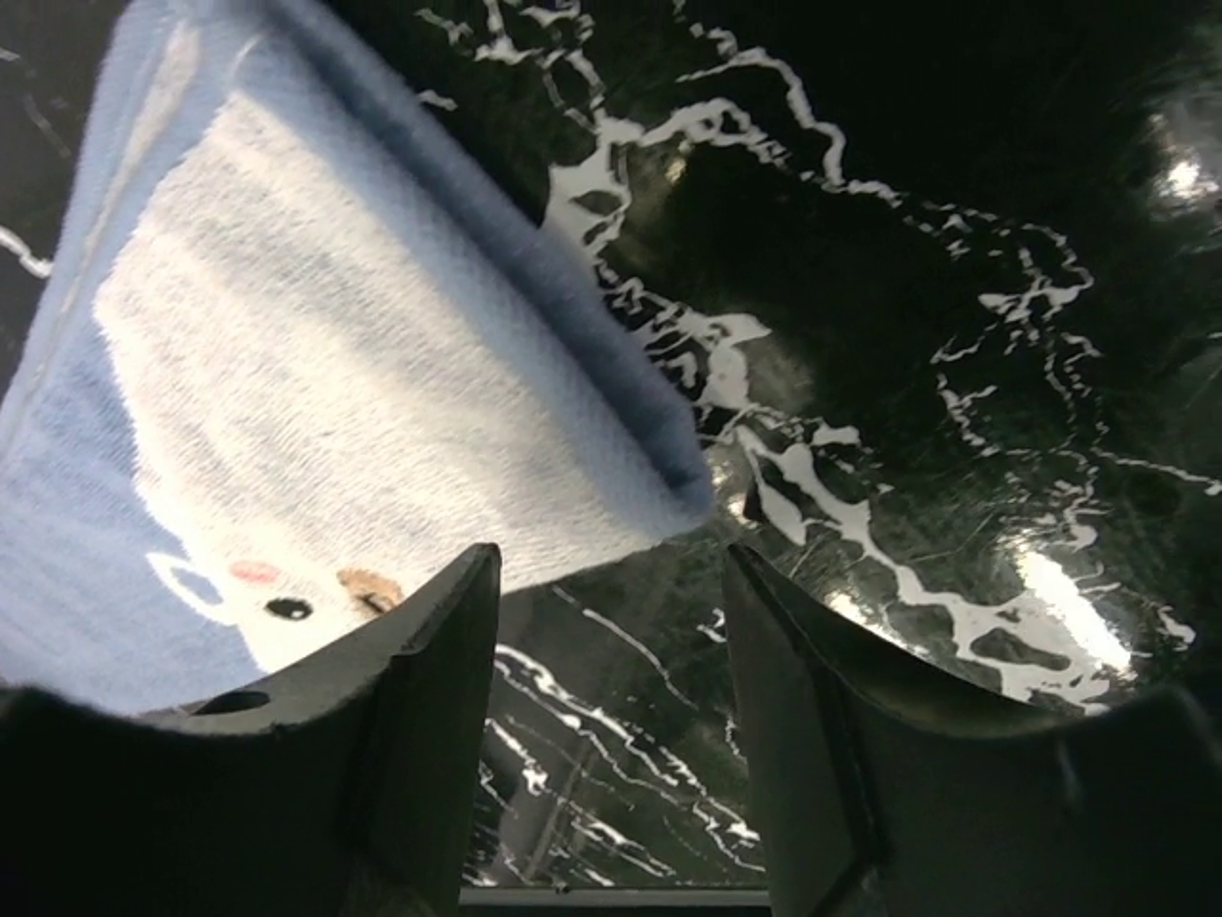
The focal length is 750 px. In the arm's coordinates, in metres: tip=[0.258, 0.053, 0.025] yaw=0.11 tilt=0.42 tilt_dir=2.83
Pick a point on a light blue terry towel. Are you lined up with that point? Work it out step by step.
Light blue terry towel: pixel (316, 371)
Where the gripper would land: (618, 548)
Gap right in the image ≈ -0.068 m
Gap up in the image ≈ 0.027 m
Image right, in the arm's axes = (cos(yaw), sin(yaw)) = (cos(0.11), sin(0.11)) = (0.994, 0.110)
Image up, in the arm's axes = (-sin(yaw), cos(yaw)) = (-0.110, 0.994)
Move = gap right · image right + gap up · image up = -0.068 · (0.994, 0.110) + 0.027 · (-0.110, 0.994) = (-0.071, 0.019) m
Goal = tip + move = (0.258, 0.053) + (-0.071, 0.019) = (0.187, 0.072) m
Distance to move = √((-0.071)² + 0.019²) = 0.073 m
Lined up (within 0.02 m)? 0.073 ≥ 0.02, so no
